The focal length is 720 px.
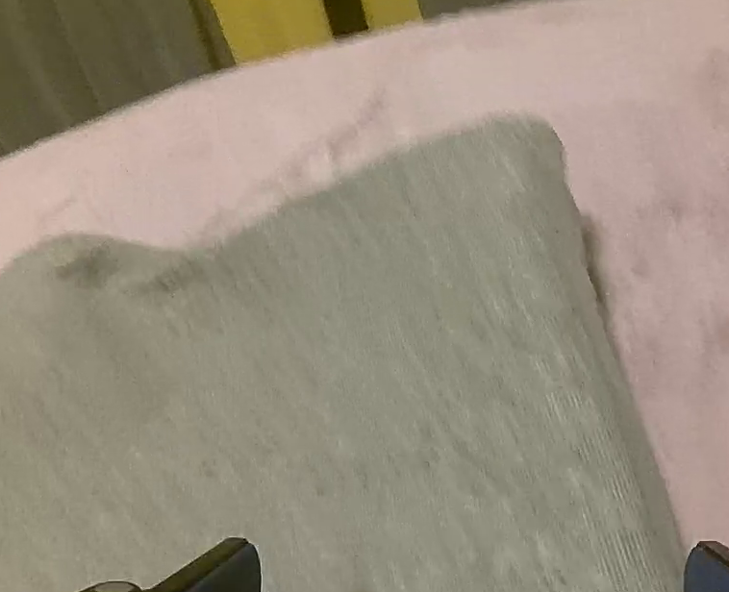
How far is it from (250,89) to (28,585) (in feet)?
1.287

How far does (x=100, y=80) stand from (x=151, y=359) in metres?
1.206

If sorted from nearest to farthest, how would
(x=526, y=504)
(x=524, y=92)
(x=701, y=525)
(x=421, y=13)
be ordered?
(x=526, y=504), (x=701, y=525), (x=524, y=92), (x=421, y=13)

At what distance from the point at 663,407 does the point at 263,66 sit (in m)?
0.414

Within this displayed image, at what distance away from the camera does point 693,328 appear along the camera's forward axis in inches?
9.44

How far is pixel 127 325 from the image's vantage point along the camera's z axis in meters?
0.242

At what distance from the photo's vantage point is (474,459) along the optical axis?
0.167 metres

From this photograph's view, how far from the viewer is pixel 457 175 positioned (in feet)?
0.761

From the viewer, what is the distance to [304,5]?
1154 millimetres

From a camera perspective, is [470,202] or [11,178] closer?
[470,202]

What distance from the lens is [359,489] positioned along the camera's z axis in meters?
0.171

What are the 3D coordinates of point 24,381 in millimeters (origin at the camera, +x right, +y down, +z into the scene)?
(-125, 27, 242)

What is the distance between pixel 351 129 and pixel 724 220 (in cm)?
21.2

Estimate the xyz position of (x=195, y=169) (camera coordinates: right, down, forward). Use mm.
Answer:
(-103, -78, 427)

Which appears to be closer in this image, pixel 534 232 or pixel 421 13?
pixel 534 232

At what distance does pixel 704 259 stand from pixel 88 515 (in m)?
0.238

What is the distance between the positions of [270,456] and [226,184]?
0.796 feet

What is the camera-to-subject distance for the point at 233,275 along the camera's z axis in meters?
0.244

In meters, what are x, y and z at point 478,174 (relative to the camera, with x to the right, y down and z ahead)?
(0.036, -0.040, 0.231)

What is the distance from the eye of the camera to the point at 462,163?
0.233 meters

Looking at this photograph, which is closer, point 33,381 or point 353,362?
point 353,362

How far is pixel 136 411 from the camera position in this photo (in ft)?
0.709

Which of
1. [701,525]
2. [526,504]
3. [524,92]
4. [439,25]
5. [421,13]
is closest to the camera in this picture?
[526,504]
